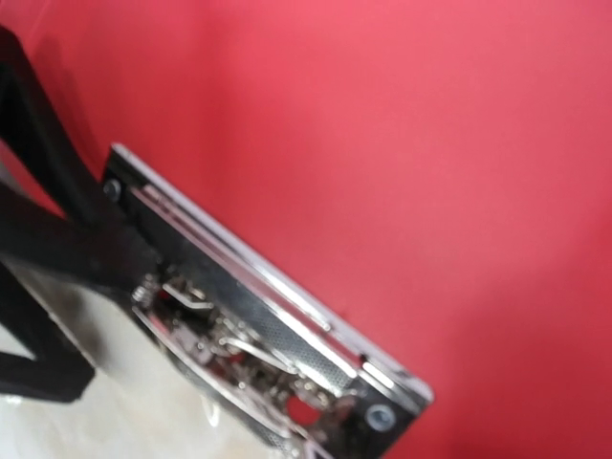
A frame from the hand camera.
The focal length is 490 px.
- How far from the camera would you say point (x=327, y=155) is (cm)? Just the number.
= 9.8
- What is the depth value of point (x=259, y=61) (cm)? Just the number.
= 10.4
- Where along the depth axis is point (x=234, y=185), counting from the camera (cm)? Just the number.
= 10.7
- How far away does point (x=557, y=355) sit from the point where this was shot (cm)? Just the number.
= 8.8
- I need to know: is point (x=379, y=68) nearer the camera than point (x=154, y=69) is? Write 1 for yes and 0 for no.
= 1
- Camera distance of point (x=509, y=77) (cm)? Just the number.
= 8.4
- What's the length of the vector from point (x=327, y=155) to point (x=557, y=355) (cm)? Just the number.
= 6.1
